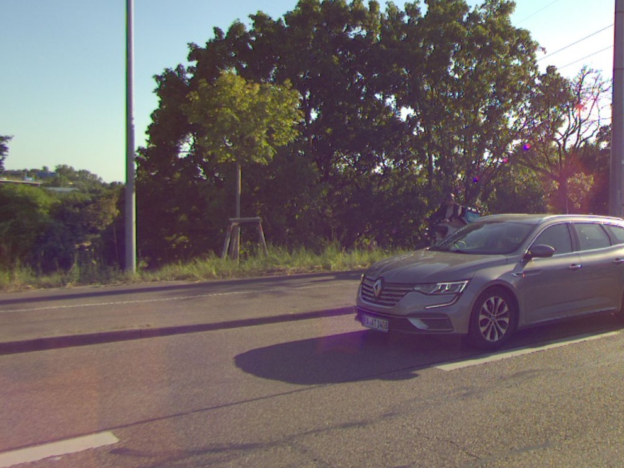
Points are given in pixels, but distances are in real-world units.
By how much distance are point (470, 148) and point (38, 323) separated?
16.0 m

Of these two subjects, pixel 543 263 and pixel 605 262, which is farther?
pixel 605 262

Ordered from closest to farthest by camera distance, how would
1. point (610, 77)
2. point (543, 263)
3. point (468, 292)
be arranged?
point (468, 292), point (543, 263), point (610, 77)

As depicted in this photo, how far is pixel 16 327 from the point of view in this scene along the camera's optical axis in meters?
7.57

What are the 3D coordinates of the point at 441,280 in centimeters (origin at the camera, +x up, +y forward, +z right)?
(-49, 664, 140)

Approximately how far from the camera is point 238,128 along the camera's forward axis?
1209cm

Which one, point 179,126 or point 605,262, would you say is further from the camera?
point 179,126

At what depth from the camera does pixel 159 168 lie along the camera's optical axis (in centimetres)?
2043

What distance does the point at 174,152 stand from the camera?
770 inches

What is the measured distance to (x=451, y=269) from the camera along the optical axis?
21.7ft

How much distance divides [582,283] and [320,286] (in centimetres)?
451

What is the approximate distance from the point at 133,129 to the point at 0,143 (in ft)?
15.3

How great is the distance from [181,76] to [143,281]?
972 cm

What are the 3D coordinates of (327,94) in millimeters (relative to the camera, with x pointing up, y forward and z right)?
(4326, 20241, 541)

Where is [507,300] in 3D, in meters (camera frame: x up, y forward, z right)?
(-0.71, 6.67, 2.15)

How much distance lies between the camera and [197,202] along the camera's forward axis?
62.2 feet

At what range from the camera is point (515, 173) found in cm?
2367

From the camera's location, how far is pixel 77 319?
8.00m

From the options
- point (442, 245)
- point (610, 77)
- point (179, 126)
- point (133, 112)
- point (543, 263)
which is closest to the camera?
point (543, 263)

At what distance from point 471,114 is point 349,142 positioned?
4843 mm

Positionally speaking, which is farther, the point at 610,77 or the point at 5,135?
the point at 610,77

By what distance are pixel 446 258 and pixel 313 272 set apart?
217 inches

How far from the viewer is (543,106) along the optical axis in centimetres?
1908
